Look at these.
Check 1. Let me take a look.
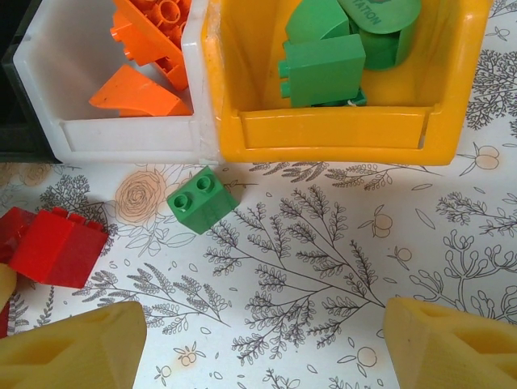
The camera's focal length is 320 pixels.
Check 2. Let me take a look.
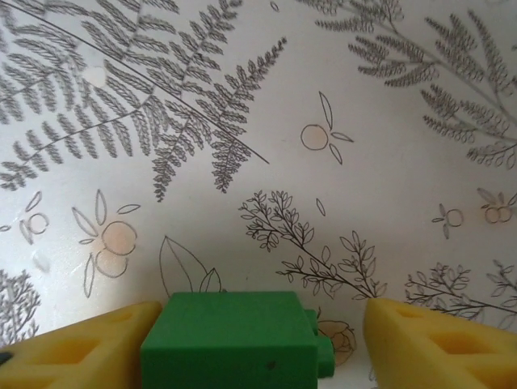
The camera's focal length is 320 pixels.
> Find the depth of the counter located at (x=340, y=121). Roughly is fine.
10 cm.
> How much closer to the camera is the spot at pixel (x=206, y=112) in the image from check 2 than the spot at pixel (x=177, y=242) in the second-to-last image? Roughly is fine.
11 cm.
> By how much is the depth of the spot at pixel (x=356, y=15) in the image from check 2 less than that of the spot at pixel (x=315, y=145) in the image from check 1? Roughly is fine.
7 cm.
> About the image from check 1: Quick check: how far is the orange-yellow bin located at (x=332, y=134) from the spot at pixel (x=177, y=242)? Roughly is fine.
12 cm.
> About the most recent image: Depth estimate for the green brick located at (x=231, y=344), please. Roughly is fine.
7 cm.
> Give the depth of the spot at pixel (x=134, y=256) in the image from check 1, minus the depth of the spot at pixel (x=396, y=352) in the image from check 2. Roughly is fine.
13 cm.
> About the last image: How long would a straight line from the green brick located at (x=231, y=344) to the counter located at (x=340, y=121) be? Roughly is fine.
7 cm.
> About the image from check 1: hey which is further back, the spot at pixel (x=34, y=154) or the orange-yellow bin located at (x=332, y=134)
The spot at pixel (x=34, y=154).
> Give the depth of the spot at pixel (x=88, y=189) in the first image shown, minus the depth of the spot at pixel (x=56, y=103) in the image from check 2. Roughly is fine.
14 cm.
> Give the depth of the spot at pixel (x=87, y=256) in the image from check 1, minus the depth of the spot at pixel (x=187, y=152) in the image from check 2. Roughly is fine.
11 cm.
